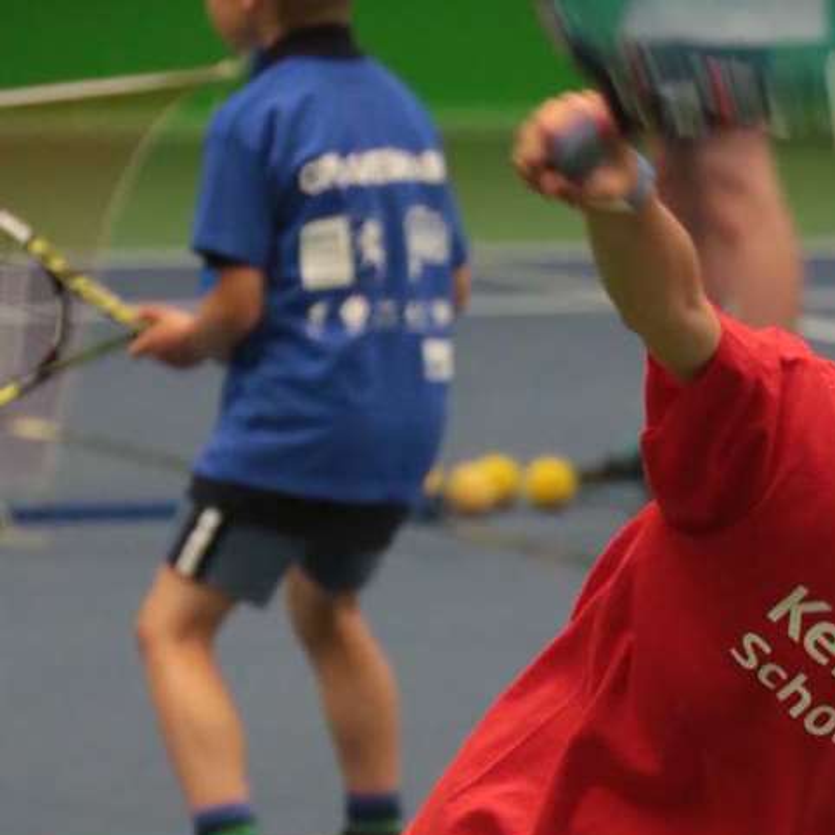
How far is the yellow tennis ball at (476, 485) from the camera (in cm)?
1368.0
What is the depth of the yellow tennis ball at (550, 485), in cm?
1371.1
